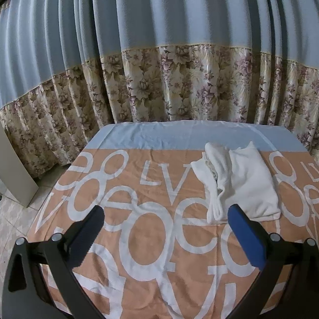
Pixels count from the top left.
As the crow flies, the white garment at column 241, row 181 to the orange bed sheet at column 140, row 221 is 260 millimetres.
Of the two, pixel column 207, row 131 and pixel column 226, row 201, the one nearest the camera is pixel column 226, row 201.
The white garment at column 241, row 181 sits 328 millimetres from the camera.
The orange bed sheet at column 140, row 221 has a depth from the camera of 331 millimetres.
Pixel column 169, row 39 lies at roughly 616 millimetres from the camera.
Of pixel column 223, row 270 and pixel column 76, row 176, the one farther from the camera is pixel column 76, row 176.
